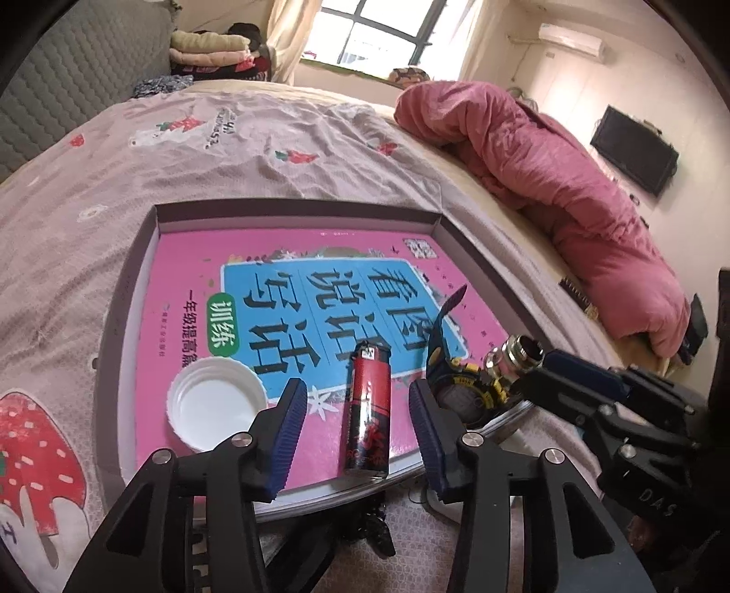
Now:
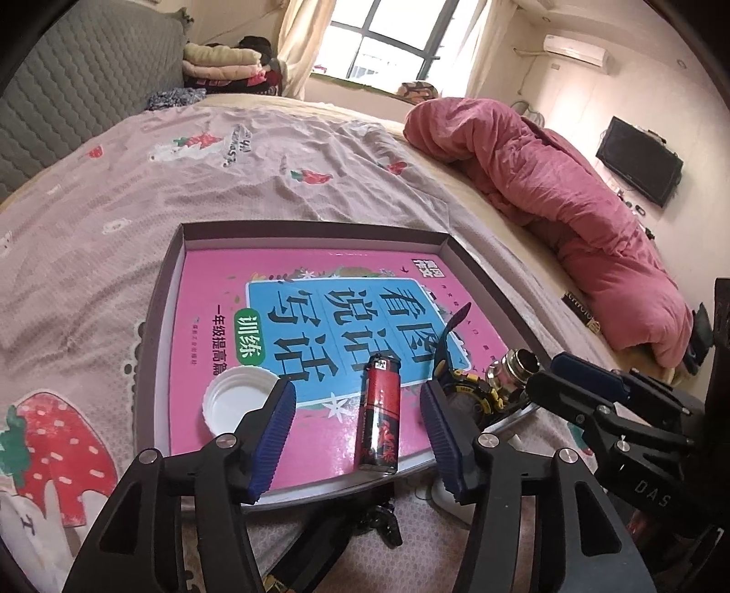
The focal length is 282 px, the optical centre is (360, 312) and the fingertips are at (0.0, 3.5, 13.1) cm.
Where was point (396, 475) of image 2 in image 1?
[386, 479]
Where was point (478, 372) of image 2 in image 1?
[476, 361]
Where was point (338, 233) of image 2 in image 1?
[323, 212]
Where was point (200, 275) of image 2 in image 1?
[173, 259]
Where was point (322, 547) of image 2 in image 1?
[309, 557]
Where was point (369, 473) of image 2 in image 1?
[356, 478]
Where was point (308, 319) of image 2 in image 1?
[288, 304]
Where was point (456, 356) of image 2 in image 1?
[452, 343]
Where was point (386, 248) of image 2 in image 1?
[375, 227]
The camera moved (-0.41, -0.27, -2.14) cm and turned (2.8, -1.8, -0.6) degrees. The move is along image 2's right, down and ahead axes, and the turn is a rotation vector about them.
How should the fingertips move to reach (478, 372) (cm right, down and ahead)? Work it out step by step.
Same point in image 1: (476, 361)
Lens distortion: small
Corrected for the turn = (476, 361) rotated by (-2.8, 1.8, 0.6) degrees = (487, 377)
Shift in x = 487 - 478 = 9 px, too small to triangulate
Depth by eye ≈ 21.8 cm
Right of the camera ≈ 9.9 cm
Down from the camera ≈ 5.0 cm
Offset = (right, down, depth) - fingertips = (9.9, 5.0, 21.8) - (0.0, 3.5, 13.1) = (9.9, 1.5, 8.7) cm
Would the fingertips close on that exact spot? no
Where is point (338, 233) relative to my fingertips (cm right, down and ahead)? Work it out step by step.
Same point in image 1: (323, 212)
Lens distortion: small
Corrected for the turn = (323, 212) rotated by (-2.8, 1.8, 0.6) degrees = (333, 227)
Shift in y = 227 - 233 = -6 px, too small to triangulate
Depth by eye ≈ 27.7 cm
Right of the camera ≈ -2.2 cm
Down from the camera ≈ -8.0 cm
Offset = (right, down, depth) - fingertips = (-2.2, -8.0, 27.7) - (0.0, 3.5, 13.1) = (-2.2, -11.5, 14.6) cm
Would the fingertips close on that exact spot? no
